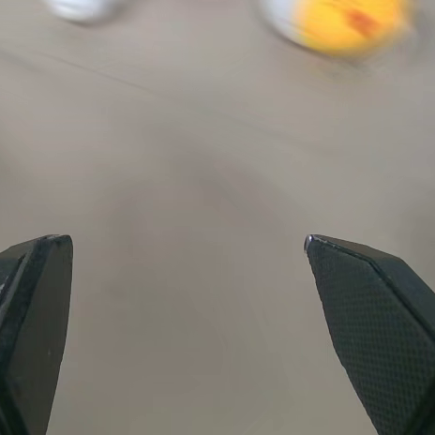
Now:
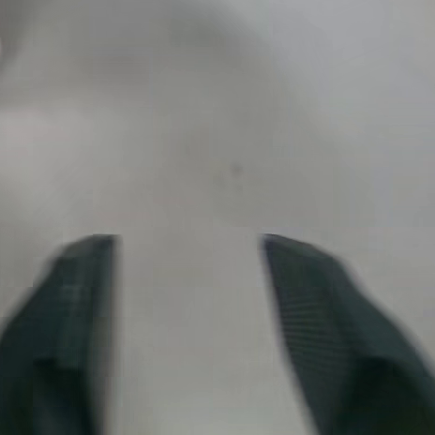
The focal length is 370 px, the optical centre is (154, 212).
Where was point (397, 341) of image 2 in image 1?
on the gripper
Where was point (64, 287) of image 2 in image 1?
on the gripper
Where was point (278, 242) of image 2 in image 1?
on the gripper
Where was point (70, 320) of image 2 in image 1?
on the gripper
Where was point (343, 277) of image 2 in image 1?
on the gripper
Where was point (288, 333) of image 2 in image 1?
on the gripper
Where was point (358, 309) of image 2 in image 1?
on the gripper
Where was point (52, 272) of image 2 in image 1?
on the gripper
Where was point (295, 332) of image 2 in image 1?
on the gripper
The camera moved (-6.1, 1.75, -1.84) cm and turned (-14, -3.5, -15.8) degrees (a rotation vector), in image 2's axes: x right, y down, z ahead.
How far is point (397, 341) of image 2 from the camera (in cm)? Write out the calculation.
In image 1: it moves with the camera, so can't triangulate
Estimated depth ≈ 6.1 cm
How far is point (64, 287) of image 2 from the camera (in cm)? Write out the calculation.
In image 1: it moves with the camera, so can't triangulate
Estimated depth ≈ 6.7 cm
